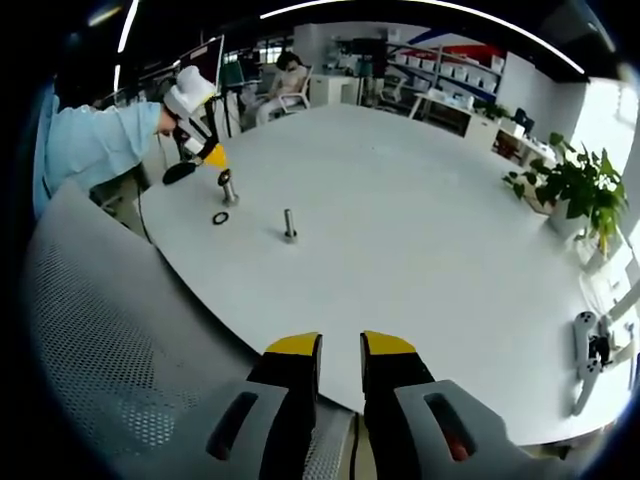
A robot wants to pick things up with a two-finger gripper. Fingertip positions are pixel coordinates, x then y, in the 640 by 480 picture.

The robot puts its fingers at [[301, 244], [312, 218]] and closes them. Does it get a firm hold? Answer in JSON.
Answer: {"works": false, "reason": "misses"}

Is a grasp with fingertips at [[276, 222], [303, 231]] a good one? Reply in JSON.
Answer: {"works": true}

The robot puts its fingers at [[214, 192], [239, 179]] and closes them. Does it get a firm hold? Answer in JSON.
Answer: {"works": true}

